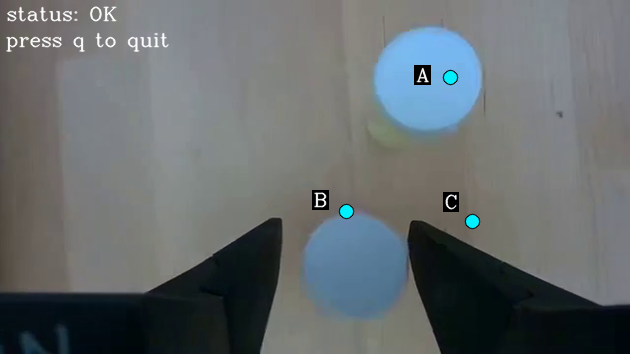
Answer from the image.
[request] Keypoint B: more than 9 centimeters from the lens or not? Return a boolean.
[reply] True
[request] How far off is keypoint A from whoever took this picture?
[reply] About 7.8 centimeters.
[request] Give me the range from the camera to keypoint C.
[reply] Estimated at 13.7 centimeters.
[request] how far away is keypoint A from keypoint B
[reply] Around 7.8 centimeters, point to point.
